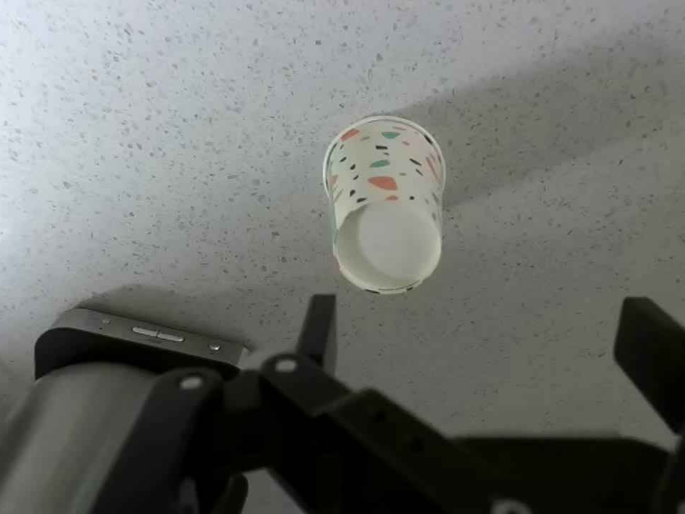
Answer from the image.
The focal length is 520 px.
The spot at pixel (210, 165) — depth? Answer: 389 millimeters
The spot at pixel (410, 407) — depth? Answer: 494 millimeters
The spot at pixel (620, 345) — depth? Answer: 155 millimeters
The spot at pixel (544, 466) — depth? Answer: 86 millimeters
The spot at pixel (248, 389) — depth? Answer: 115 millimeters
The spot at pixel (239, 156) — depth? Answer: 384 millimeters
